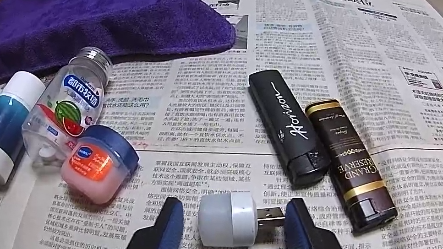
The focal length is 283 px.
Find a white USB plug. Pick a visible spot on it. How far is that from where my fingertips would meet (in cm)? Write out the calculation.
Where the fingertips would meet: at (236, 212), depth ≈ 12.9 cm
White USB plug: at (229, 219), depth ≈ 10.6 cm
Forward = object depth − fingertip depth = 10.6 − 12.9 = -2.3 cm
Right of the fingertips ≈ -0.3 cm
Down from the fingertips ≈ -0.4 cm
Total distance = √(forward² + right² + down²) = √((-2.3)² + (-0.3)² + (-0.4)²) = 2.4 cm
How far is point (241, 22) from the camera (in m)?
0.240
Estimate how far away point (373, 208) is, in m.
0.117
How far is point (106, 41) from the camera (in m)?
0.198
